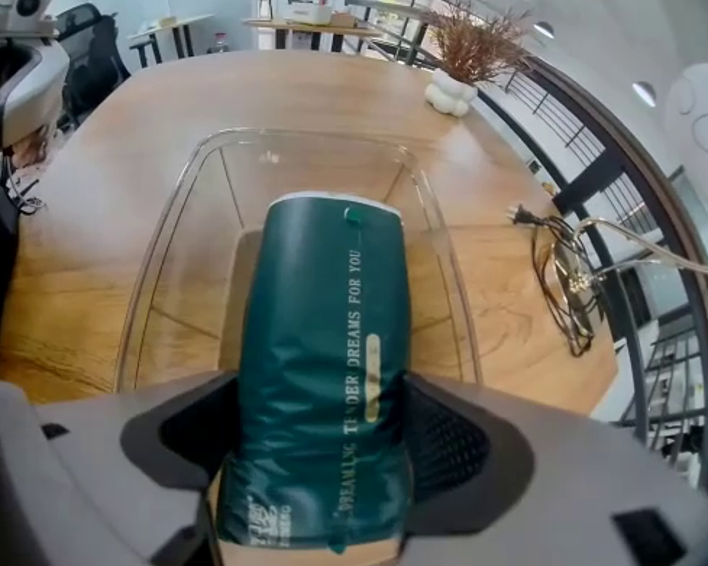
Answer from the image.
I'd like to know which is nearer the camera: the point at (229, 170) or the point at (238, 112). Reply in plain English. Out of the point at (229, 170) and the point at (238, 112), closest to the camera is the point at (229, 170).
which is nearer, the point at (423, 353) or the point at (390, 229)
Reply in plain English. Depth-wise, of the point at (423, 353) and the point at (390, 229), the nearer is the point at (390, 229).
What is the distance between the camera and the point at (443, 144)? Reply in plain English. The estimated depth of the point at (443, 144) from the camera is 35.2 cm.
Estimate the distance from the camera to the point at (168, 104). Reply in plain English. The range from the camera to the point at (168, 104) is 25.1 cm.
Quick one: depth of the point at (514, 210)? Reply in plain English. The depth of the point at (514, 210) is 32.8 cm.
